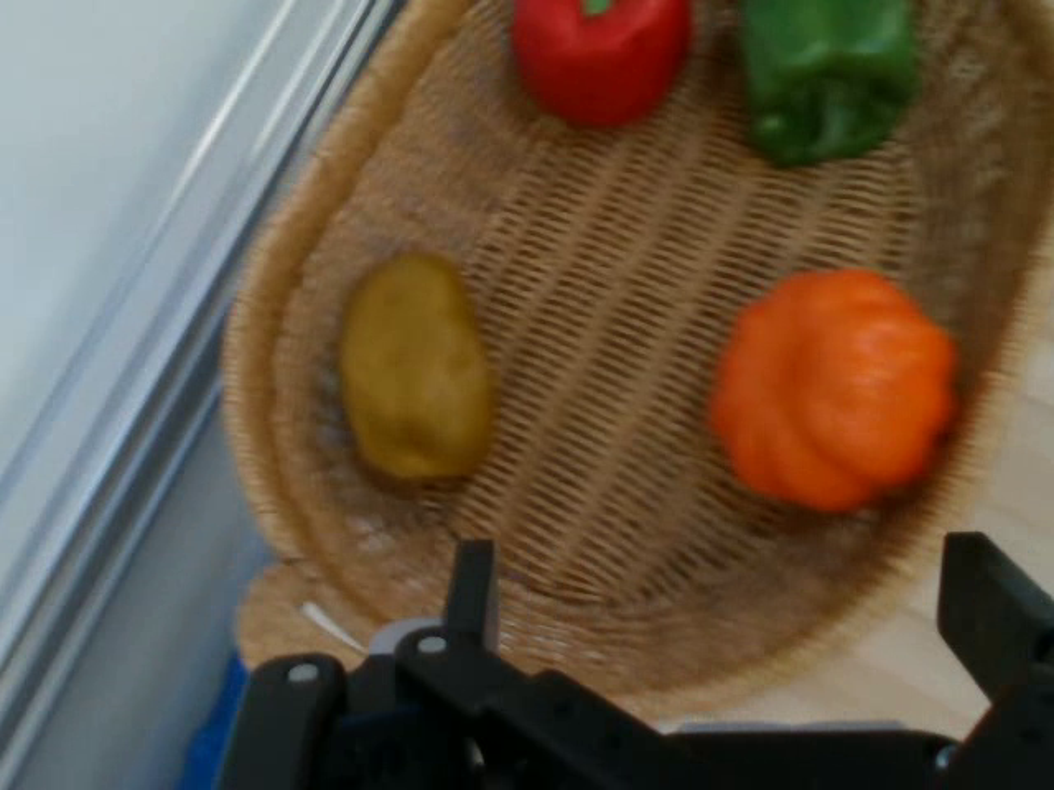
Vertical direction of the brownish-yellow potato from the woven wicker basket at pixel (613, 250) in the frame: down
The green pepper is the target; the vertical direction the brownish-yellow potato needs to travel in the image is up.
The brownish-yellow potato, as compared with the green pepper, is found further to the left in the image.
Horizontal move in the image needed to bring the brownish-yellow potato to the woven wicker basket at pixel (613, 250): right.
